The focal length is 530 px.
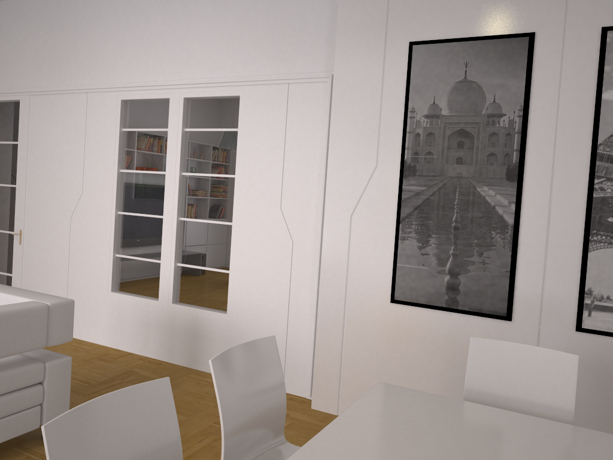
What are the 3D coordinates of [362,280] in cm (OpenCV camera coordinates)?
(40, 43, 376)

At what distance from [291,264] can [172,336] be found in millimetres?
1402

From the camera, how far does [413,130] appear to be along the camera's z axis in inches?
140

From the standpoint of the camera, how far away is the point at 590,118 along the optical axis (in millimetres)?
3106

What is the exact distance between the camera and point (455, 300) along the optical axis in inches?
136

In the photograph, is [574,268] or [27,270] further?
[27,270]

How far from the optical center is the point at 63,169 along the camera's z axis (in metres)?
5.41

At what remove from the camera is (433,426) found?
2020mm

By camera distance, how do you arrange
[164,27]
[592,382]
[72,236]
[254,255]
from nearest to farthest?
[592,382]
[254,255]
[164,27]
[72,236]

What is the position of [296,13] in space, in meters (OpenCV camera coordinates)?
(-0.08, -1.61, 4.17)

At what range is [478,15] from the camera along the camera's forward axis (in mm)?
3391

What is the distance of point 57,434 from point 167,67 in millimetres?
3930

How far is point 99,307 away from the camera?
518 cm

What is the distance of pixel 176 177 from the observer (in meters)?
4.73

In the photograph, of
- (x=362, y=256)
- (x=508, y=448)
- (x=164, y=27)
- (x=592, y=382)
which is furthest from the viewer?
(x=164, y=27)

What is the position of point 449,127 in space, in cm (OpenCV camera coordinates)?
(93, -60, 346)

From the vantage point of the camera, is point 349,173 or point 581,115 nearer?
point 581,115

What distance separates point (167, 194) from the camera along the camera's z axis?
478 centimetres

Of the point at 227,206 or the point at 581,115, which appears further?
the point at 227,206

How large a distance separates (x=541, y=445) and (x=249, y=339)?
2.81 meters

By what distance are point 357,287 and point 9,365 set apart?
220cm

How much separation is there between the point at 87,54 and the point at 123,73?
0.54 metres

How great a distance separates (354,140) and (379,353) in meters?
1.51
